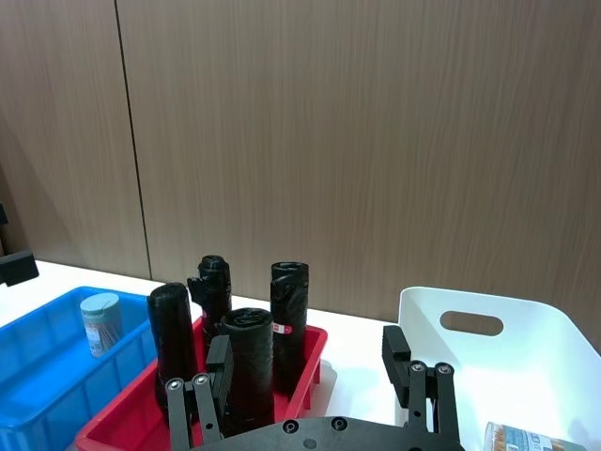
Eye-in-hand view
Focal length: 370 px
Is the blue-and-white label at (97, 334) less than 80 centimetres from the camera? (yes/no)
Answer: yes
What distance separates point (208, 144) from the camera?
Answer: around 63.3 centimetres
Distance between point (84, 328) and the pale lid at (100, 303) please
Answer: around 11.5 centimetres
farther from camera: point (290, 285) or the pale lid at (100, 303)?
Answer: the pale lid at (100, 303)
Camera-to-point (257, 165) range?
Answer: around 61.7 centimetres
Say the depth of point (513, 184).
Answer: around 50.7 centimetres
How far is point (84, 328) from me, looking through this camera?
Answer: around 58.2 centimetres
the depth at point (395, 235)?
Answer: around 58.2 centimetres
